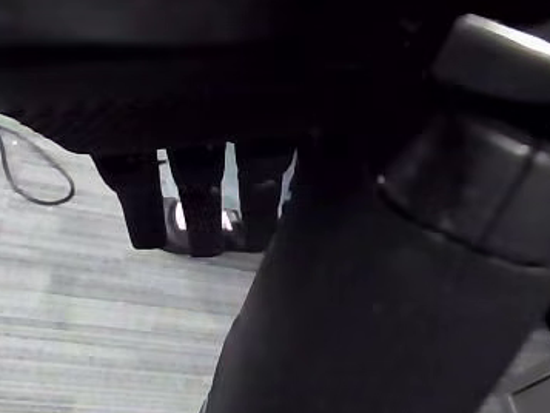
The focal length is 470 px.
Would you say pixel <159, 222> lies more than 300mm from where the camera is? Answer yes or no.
no
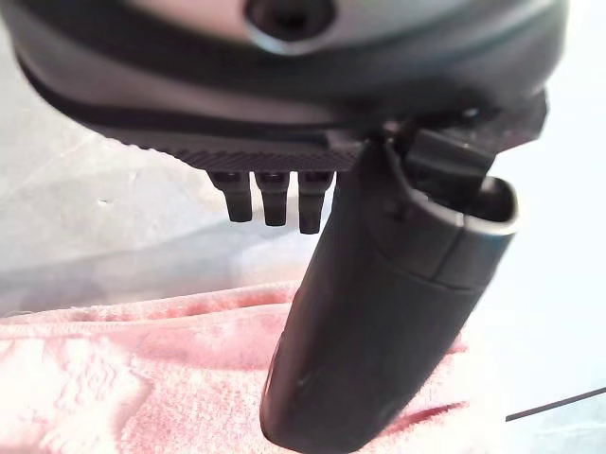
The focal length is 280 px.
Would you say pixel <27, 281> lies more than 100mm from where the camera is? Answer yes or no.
yes
